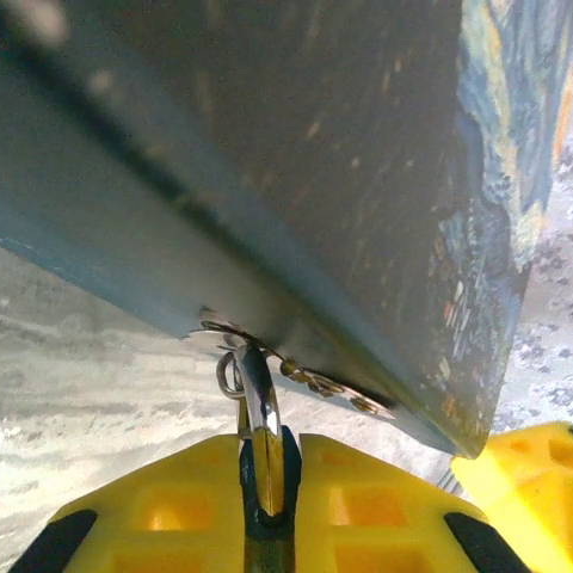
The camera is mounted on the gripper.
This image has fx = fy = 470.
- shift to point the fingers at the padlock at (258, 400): 2 millimeters left; 19 millimeters up
